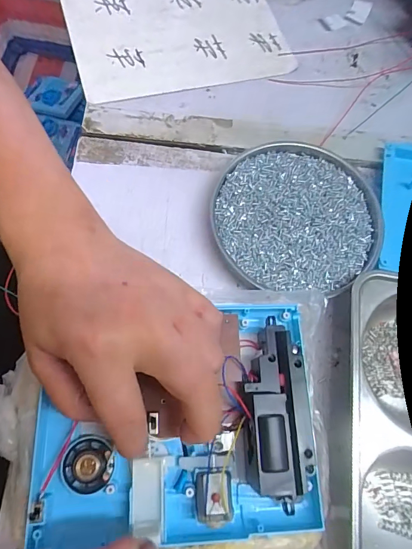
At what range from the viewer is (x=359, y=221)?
0.992 ft

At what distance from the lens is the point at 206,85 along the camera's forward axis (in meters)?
0.35

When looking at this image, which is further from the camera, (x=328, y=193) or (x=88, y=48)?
(x=88, y=48)

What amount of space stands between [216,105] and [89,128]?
0.12 meters

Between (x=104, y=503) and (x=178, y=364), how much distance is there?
0.351ft

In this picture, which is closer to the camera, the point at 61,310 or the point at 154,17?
the point at 61,310

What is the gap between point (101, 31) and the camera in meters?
0.37

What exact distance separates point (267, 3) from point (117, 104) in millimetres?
214

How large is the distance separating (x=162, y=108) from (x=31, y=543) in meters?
0.33

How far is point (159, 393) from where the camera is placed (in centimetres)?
22.6

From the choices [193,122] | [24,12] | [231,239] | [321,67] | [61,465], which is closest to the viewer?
[61,465]

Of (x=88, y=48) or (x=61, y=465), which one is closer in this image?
(x=61, y=465)

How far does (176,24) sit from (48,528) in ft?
1.43

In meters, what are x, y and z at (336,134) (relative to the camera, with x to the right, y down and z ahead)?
(0.121, -0.130, 0.345)

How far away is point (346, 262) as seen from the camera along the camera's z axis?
0.952 ft

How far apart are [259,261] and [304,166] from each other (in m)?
0.10

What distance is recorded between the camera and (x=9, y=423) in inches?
8.77

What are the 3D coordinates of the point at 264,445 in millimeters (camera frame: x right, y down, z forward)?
(31, 90, 195)

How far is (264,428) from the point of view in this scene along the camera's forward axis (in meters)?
0.20

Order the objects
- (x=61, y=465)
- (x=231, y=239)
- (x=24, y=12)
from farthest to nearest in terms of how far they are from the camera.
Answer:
(x=24, y=12)
(x=231, y=239)
(x=61, y=465)

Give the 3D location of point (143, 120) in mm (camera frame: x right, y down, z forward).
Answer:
(-57, -139, 333)

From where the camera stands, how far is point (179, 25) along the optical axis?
14.88 inches

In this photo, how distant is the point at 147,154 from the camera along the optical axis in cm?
33.0
